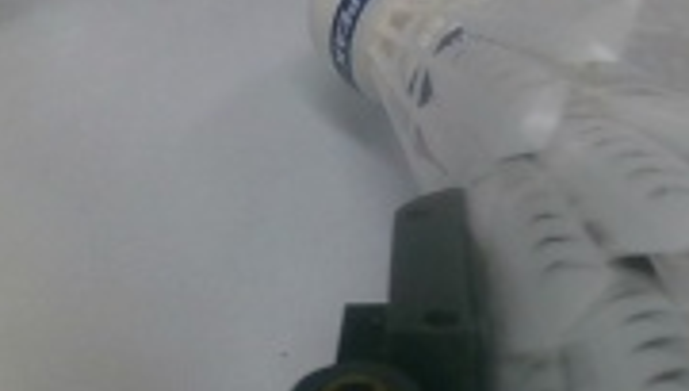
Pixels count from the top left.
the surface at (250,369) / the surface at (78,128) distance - 6.3 cm
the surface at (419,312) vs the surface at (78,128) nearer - the surface at (419,312)
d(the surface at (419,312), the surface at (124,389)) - 6.8 cm
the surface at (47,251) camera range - 14.8 cm
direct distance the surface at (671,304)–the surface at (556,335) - 1.1 cm
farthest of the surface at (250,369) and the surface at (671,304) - the surface at (250,369)
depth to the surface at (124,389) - 13.0 cm
